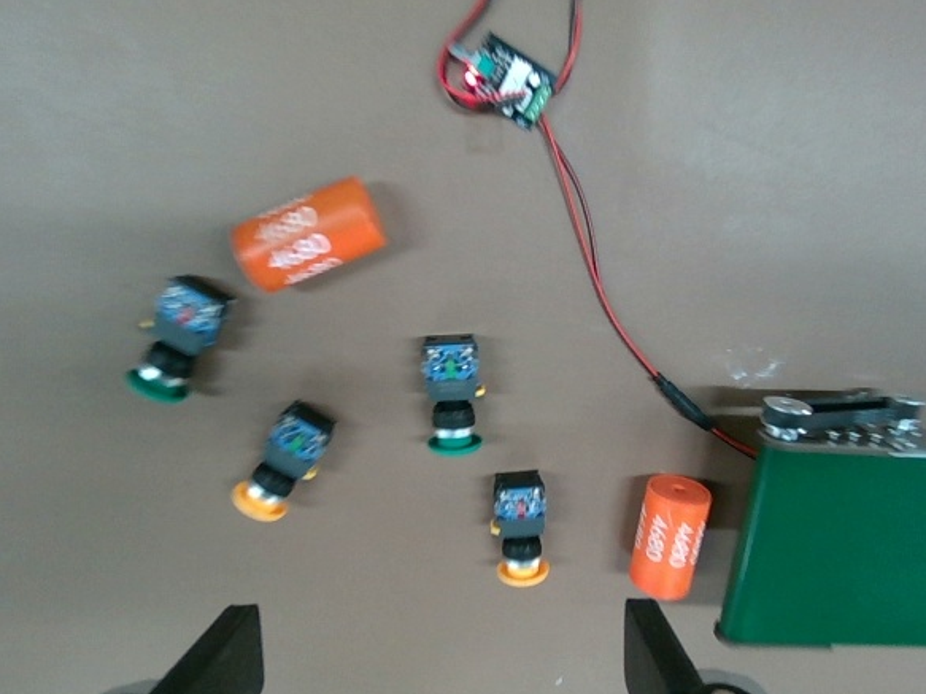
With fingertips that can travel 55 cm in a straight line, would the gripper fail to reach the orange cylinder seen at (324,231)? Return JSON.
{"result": false}
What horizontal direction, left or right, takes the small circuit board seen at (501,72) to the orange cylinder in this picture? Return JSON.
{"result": "left"}
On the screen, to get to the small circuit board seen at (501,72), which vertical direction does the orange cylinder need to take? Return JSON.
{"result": "up"}
